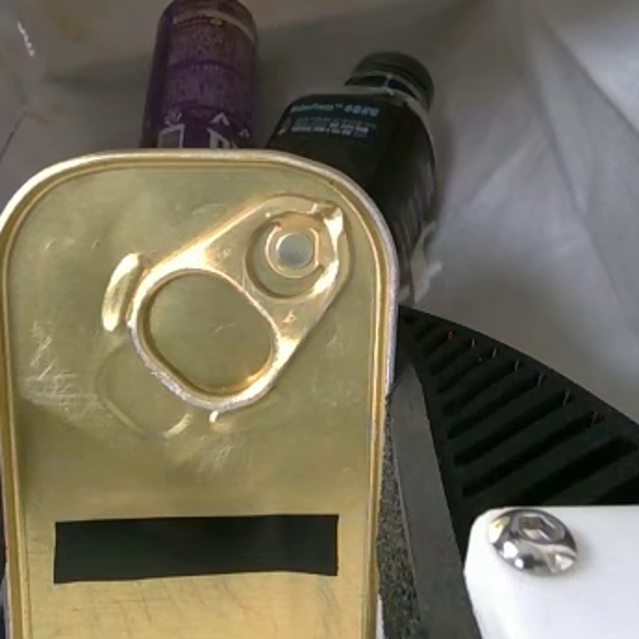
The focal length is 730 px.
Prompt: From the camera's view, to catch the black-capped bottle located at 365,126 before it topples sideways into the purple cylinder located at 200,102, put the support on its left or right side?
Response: Left

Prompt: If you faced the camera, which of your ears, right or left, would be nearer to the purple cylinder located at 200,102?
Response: Right

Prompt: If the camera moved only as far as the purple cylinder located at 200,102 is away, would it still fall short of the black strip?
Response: No

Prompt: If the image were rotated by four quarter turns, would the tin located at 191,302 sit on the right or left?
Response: Left

